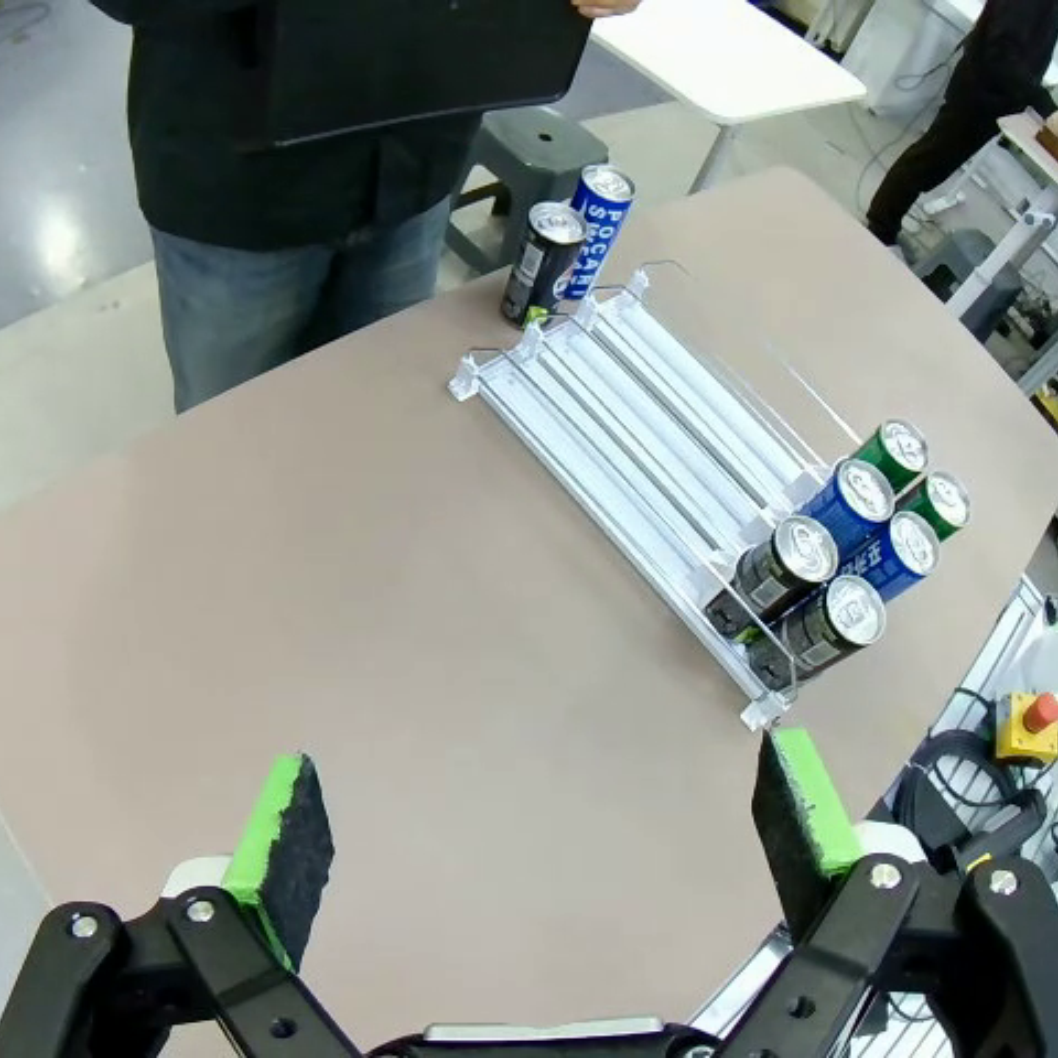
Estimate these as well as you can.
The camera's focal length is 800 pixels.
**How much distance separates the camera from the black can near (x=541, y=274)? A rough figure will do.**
Approximately 0.67 metres

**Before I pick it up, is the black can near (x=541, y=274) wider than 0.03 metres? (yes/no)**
Yes

